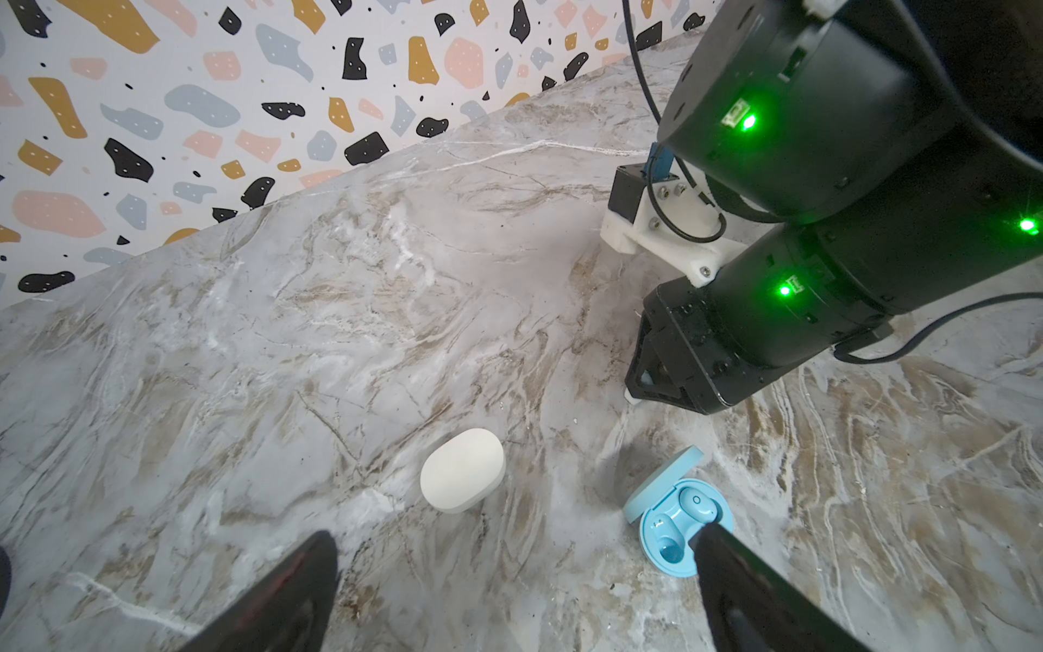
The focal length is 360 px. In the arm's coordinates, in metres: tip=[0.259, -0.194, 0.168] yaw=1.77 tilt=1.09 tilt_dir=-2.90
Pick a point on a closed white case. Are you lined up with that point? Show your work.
Closed white case: pixel (461, 477)
Where the gripper would land if lowered vertically: (536, 587)
Gap right in the image ≈ -0.047 m
Gap up in the image ≈ 0.055 m
Image right, in the arm's axes = (cos(yaw), sin(yaw)) = (cos(1.77), sin(1.77)) = (-0.198, 0.980)
Image up, in the arm's axes = (-sin(yaw), cos(yaw)) = (-0.980, -0.198)
Move = gap right × image right + gap up × image up = -0.047 × (-0.198, 0.980) + 0.055 × (-0.980, -0.198) = (-0.045, -0.057) m
New position = tip + move = (0.259, -0.194) + (-0.045, -0.057) = (0.214, -0.251) m
Length of the move = √((-0.045)² + (-0.057)²) = 0.073 m
Lined up (within 0.02 m)? 0.073 ≥ 0.02, so no
